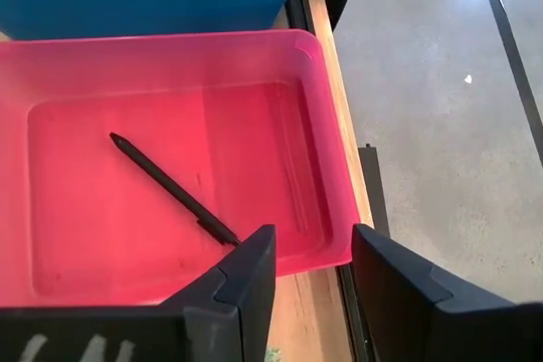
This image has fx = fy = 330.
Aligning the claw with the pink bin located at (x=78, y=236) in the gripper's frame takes 18.1cm left and 7.9cm down.
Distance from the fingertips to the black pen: 18.4cm.
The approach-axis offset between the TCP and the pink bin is 13.4cm.
